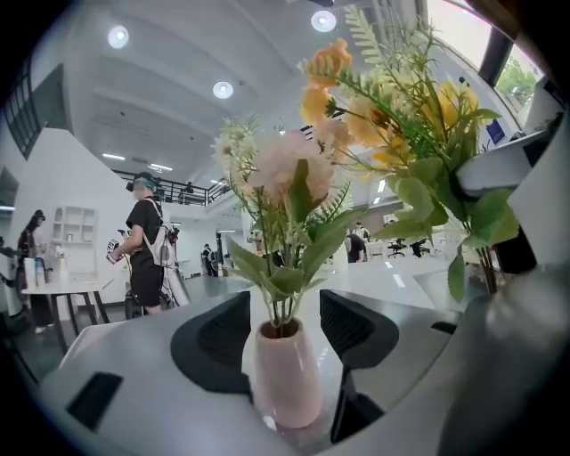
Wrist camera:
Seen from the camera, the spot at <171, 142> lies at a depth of 3.66 m.
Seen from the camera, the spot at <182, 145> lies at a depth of 3.94 m.
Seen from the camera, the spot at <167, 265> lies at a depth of 0.73 m.
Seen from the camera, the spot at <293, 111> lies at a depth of 3.67 m.
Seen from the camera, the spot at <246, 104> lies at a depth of 3.37 m.
